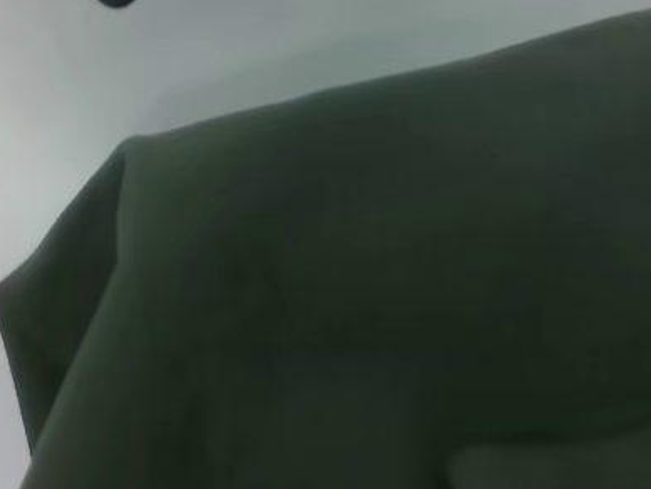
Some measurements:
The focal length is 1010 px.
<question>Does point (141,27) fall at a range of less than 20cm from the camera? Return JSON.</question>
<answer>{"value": false}</answer>
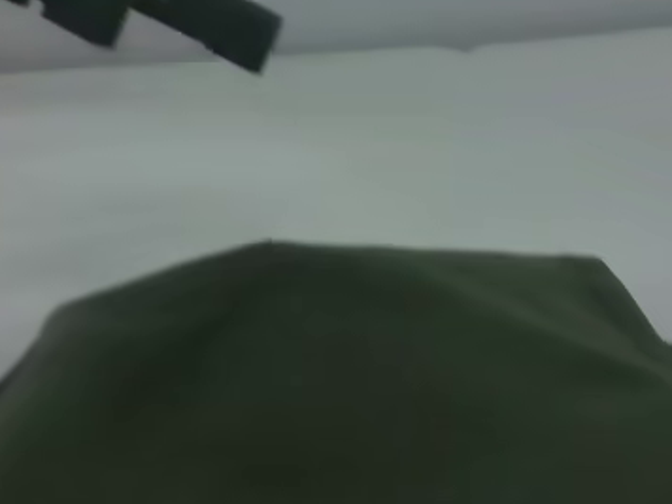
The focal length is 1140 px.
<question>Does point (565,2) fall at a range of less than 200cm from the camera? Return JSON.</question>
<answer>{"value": true}</answer>
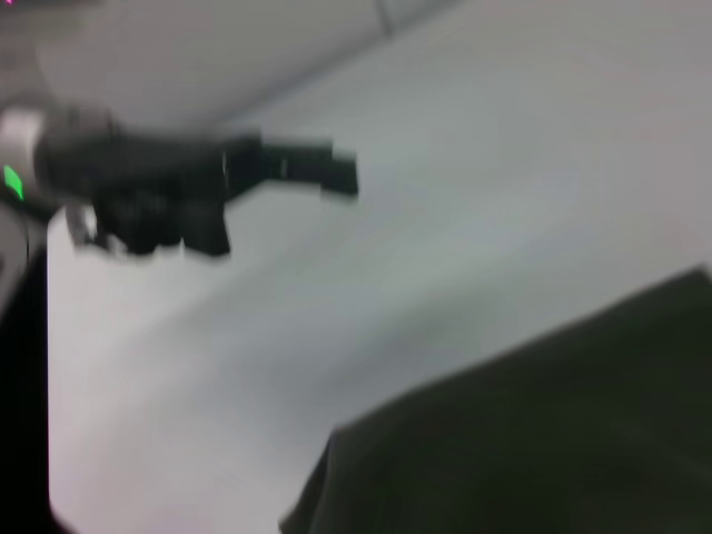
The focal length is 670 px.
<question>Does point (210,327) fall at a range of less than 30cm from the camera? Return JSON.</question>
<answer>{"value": false}</answer>
